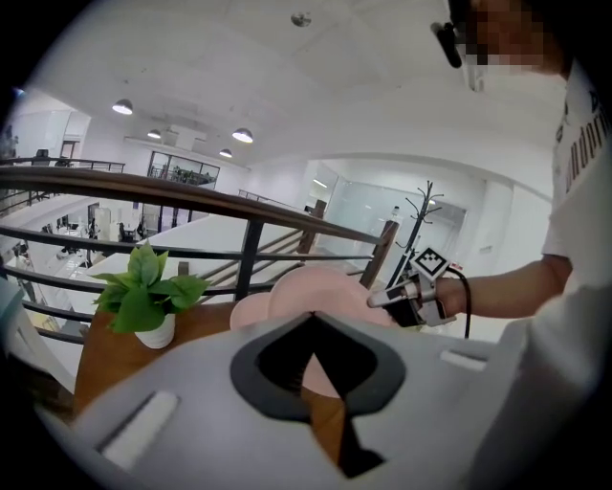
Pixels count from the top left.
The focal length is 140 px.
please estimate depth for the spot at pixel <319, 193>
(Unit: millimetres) about 4051 mm
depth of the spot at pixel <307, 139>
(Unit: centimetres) about 277.7 cm
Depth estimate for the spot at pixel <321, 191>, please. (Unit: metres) about 4.054 m
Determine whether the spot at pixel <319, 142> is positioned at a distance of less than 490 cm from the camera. yes
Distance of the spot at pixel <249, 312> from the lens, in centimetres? about 33.6 cm
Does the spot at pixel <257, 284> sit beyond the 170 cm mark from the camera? no
